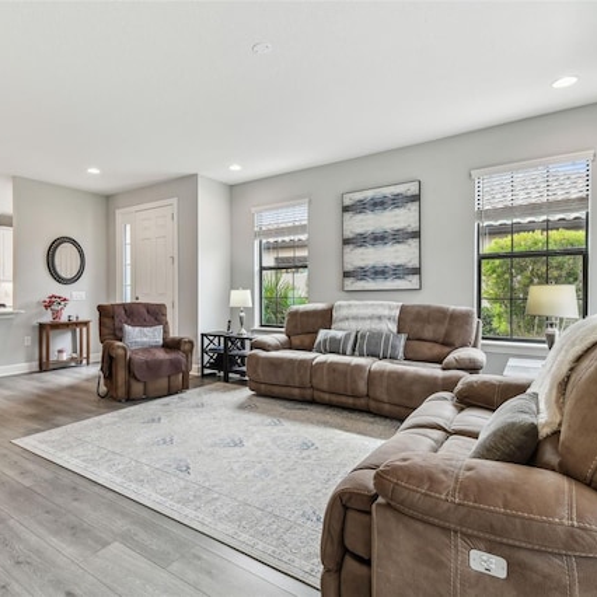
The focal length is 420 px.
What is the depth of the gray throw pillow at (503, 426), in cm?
127.1
